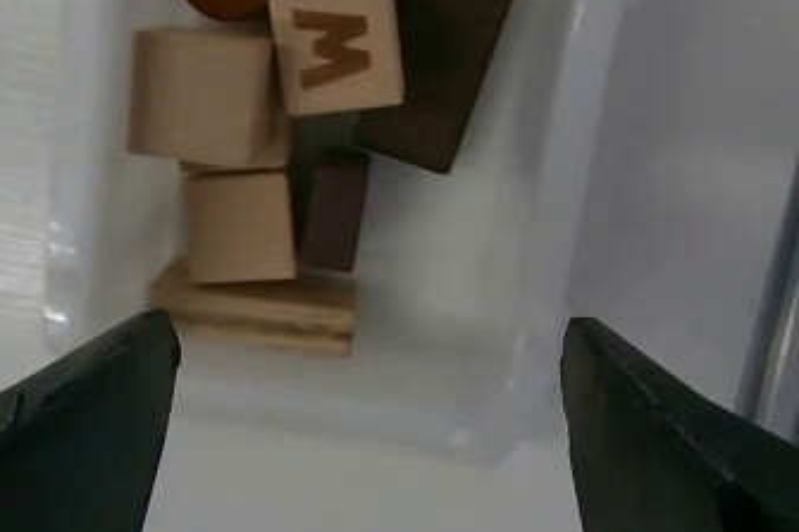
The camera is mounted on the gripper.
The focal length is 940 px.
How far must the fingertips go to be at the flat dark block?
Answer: 132 mm
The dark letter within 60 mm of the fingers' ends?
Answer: no
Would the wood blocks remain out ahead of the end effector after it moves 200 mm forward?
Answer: no
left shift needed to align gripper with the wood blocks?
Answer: yes
